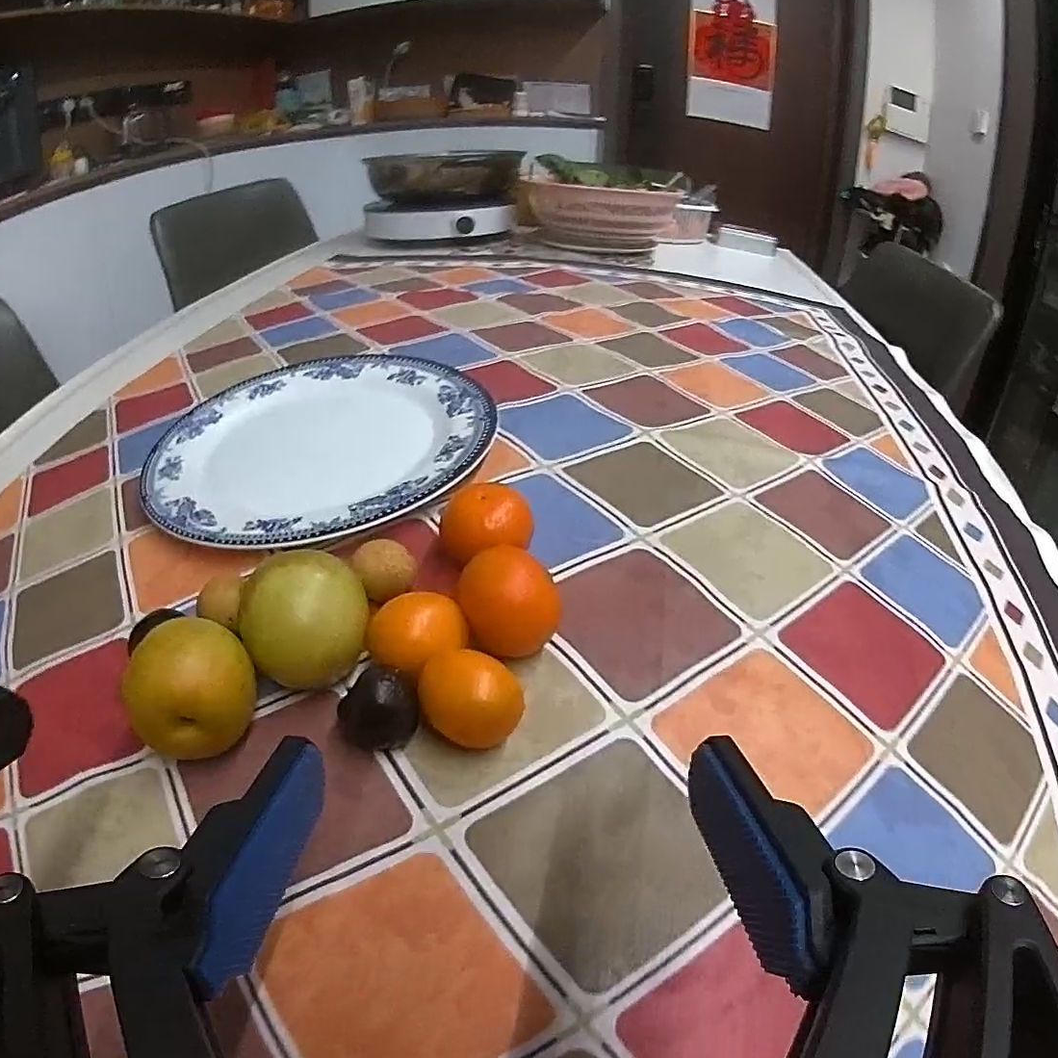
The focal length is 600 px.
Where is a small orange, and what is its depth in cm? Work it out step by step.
Location: (468, 693)
Endpoints: (422, 674), (518, 723)
Apparent span = sqrt((518 - 422)**2 + (723 - 674)**2) = 108 px
Physical span ~ 3.5 cm
Distance = focal length * physical span / apparent span = 600 * 3.5 / 108 = 19.4 cm
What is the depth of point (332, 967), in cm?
14.0
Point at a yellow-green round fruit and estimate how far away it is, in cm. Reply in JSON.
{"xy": [190, 681], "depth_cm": 16.7}
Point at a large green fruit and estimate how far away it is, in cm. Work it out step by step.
Location: (302, 619)
Endpoints: (290, 686), (314, 551)
Apparent span = sqrt((314 - 290)**2 + (686 - 551)**2) = 137 px
Physical span ~ 4.7 cm
Distance = focal length * physical span / apparent span = 600 * 4.7 / 137 = 20.6 cm
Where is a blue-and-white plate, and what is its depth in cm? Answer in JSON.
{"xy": [323, 450], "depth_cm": 33.7}
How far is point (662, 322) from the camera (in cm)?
53.1
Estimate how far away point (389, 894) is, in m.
0.159
